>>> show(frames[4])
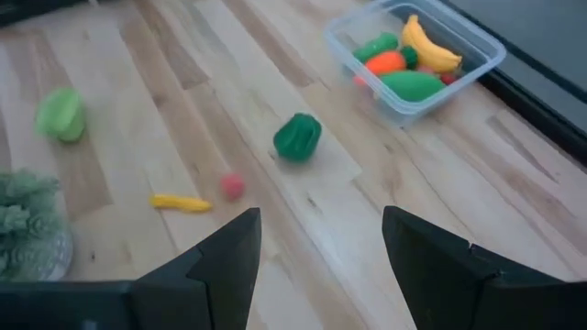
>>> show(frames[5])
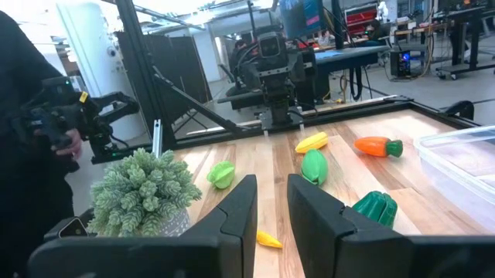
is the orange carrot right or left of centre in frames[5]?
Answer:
right
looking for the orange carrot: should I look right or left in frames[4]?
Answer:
right
